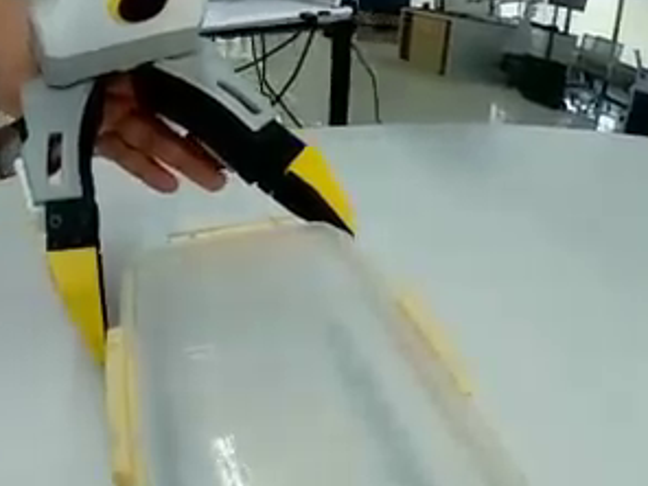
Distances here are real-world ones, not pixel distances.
Operator: Straight-line distance, the spot at (502, 397) to the spot at (403, 3)?
Robot: 6.386 m.
Operator: Straight-line distance, the spot at (209, 252) to the spot at (642, 228)?
Robot: 0.459 m.
Operator: Straight-line distance, the spot at (548, 443) to the spot at (609, 73)?
Robot: 5.477 m.
